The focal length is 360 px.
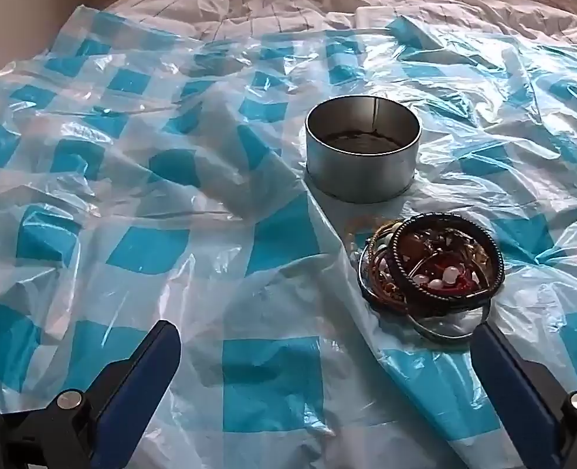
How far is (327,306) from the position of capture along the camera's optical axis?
0.211 m

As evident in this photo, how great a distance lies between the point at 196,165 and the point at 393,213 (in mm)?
189

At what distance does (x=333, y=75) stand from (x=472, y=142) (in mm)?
232

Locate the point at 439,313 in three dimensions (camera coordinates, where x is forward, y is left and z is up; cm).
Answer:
(19.0, -8.5, -4.6)

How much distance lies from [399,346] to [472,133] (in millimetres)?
273

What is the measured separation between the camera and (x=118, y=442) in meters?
0.069

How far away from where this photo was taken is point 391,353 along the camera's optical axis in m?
0.179

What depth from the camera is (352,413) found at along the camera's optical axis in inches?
6.64

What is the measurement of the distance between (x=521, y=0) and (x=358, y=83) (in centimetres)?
73.9

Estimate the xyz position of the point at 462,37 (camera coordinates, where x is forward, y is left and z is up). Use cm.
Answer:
(53.6, -31.4, 36.4)

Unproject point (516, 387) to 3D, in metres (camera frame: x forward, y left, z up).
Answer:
(0.073, -0.057, -0.040)

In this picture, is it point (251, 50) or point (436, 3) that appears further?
point (436, 3)

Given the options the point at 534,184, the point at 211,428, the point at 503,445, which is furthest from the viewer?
the point at 534,184

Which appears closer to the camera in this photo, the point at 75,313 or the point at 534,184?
the point at 75,313

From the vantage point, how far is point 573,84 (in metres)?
0.358

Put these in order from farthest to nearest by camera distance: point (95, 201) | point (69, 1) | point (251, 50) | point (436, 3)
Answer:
point (69, 1) → point (436, 3) → point (251, 50) → point (95, 201)

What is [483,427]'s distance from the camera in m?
0.141

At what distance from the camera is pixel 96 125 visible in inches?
15.09

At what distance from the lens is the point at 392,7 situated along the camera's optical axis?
0.615 metres

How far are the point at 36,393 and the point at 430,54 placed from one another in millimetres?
645

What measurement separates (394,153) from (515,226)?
4.66 inches

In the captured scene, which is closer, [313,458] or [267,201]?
[313,458]

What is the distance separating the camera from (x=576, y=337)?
159 mm
